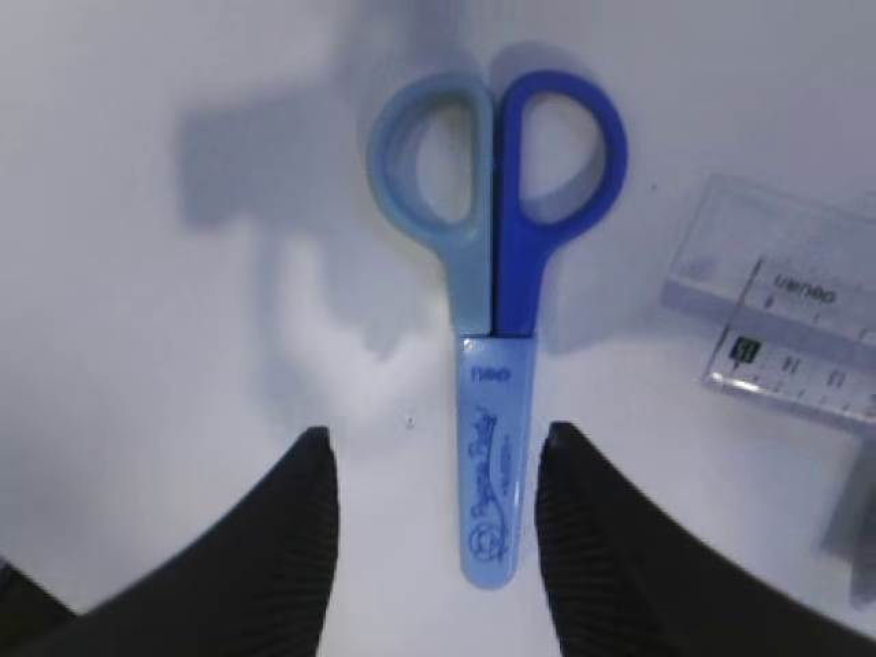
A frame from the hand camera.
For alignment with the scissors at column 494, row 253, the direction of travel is right.
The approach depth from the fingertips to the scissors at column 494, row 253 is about 3.7 centimetres.
